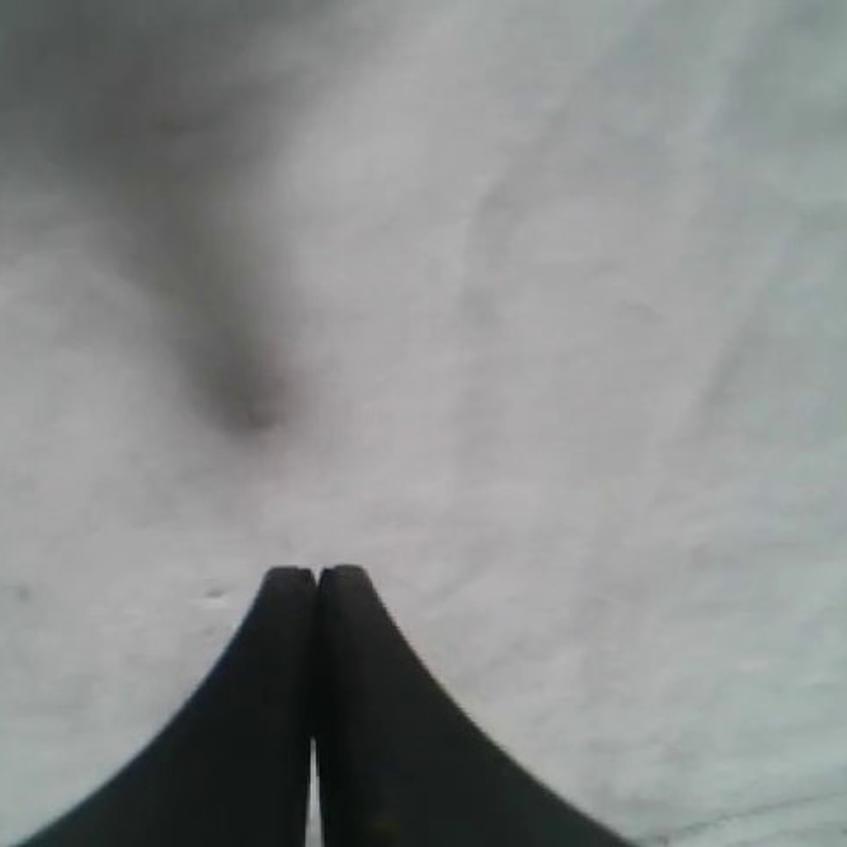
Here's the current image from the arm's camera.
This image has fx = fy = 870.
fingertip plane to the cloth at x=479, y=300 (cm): 2.0
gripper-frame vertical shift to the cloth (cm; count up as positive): +4.0
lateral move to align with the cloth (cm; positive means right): +2.5
